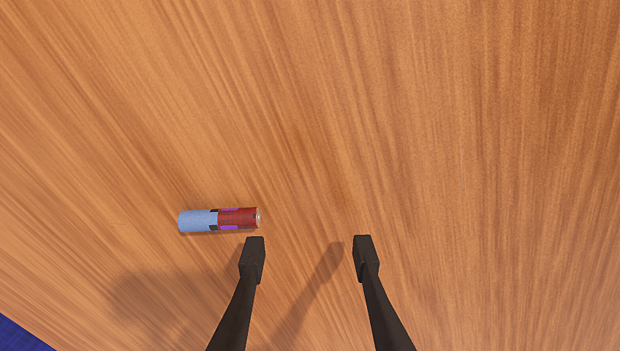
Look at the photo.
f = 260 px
* **the battery located at (218, 219) depth from viewpoint:** 0.165 meters
* **the spot at pixel (259, 116) observed depth:** 0.149 meters
* **further back: the spot at pixel (209, 263) or the spot at pixel (99, 56):** the spot at pixel (209, 263)
* **measured depth of the spot at pixel (460, 281):** 0.223 meters
* **distance camera to the spot at pixel (144, 17):** 0.124 meters
